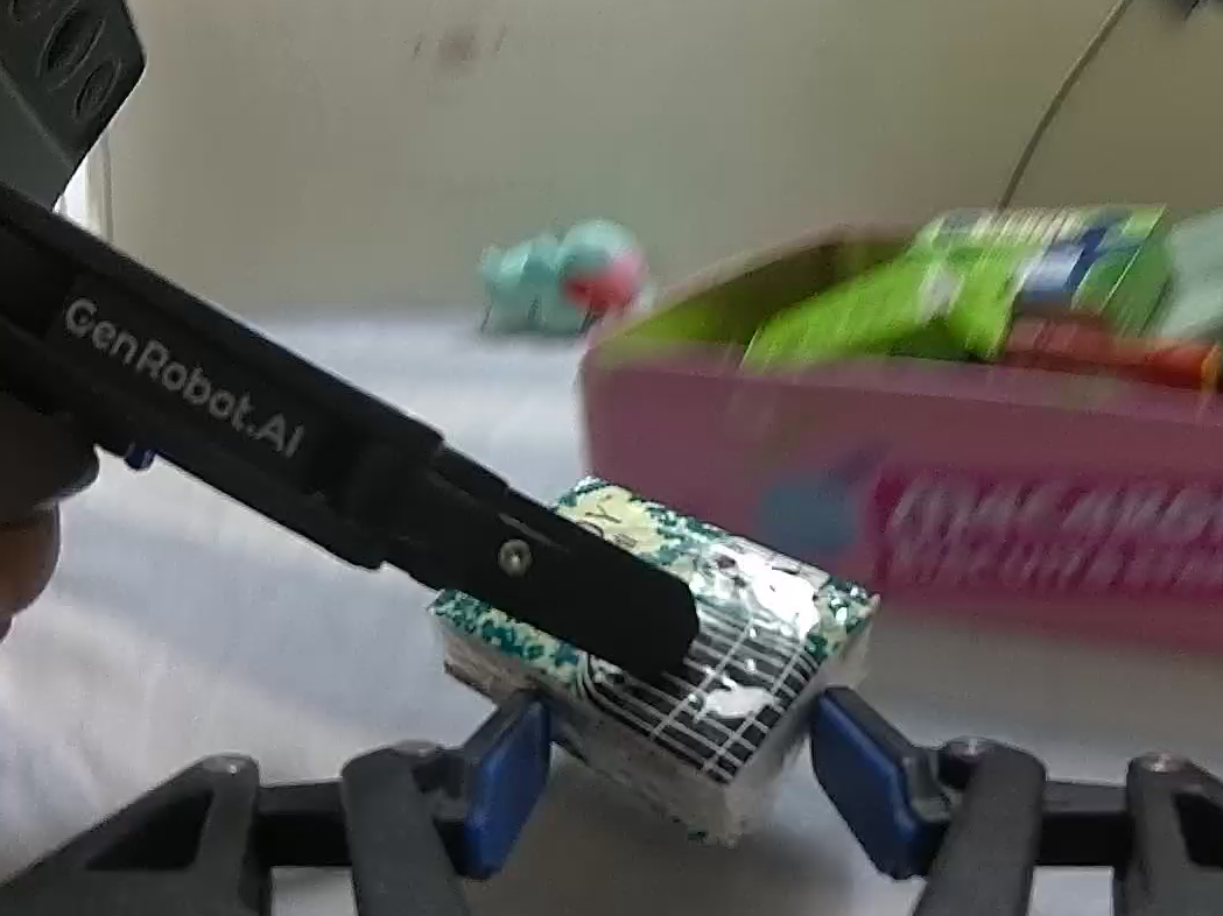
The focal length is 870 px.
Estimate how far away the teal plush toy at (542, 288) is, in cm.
59.8
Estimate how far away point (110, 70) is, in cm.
13.3
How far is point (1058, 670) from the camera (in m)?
0.221
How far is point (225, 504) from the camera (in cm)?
36.0
